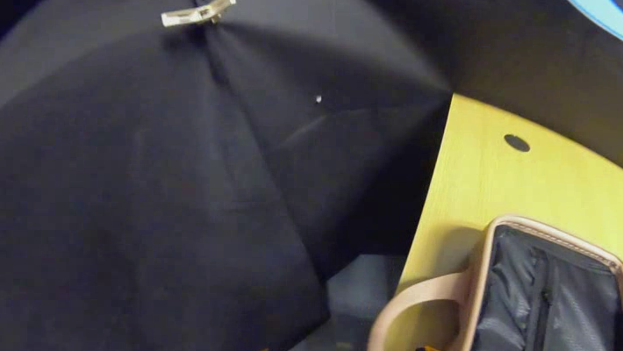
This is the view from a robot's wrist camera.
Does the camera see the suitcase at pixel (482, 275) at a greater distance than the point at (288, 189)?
no
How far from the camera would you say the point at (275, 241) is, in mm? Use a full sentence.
From the lens, the point at (275, 241) is about 481 mm away.
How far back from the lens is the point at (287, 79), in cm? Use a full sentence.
Looking through the camera, the point at (287, 79) is about 44.2 cm away.
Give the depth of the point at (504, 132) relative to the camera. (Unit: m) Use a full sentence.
The depth of the point at (504, 132) is 0.442 m.
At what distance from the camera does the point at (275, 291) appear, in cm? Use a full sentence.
In camera coordinates, the point at (275, 291) has a depth of 50.7 cm.
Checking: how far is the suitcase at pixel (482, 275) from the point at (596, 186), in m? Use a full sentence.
distance from the suitcase at pixel (482, 275) to the point at (596, 186) is roughly 0.461 m
